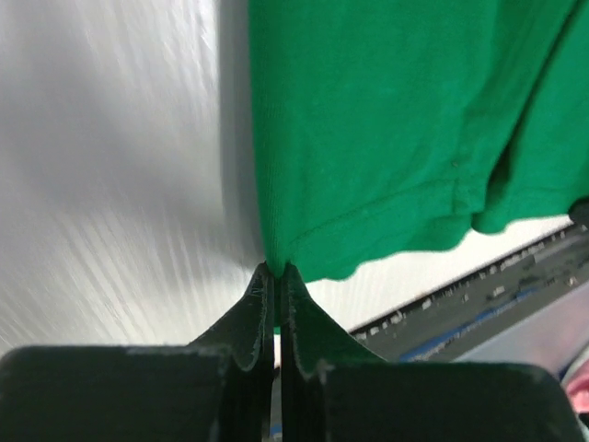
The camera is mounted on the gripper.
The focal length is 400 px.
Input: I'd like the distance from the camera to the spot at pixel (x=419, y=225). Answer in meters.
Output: 0.191 m
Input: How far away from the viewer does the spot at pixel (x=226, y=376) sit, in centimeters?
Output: 3.3 cm
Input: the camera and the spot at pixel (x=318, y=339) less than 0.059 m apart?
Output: No
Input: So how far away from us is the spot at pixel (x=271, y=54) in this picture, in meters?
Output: 0.106 m
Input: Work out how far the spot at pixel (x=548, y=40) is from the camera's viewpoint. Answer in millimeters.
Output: 154 mm
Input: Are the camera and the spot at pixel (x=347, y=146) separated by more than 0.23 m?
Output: No
